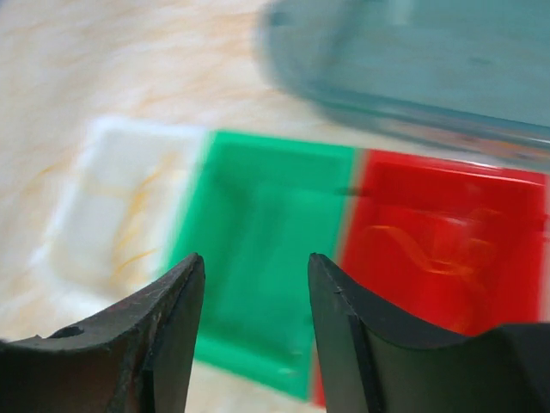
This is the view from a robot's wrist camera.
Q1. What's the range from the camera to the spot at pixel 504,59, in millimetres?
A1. 350 millimetres.

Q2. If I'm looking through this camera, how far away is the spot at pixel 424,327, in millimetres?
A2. 76 millimetres.

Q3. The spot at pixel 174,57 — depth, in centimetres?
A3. 45.3 centimetres.

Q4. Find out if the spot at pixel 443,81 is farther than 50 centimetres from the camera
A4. No.

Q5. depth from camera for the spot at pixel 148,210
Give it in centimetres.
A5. 38.1 centimetres.

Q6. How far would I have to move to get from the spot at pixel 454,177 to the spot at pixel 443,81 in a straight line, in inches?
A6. 5.9 inches.

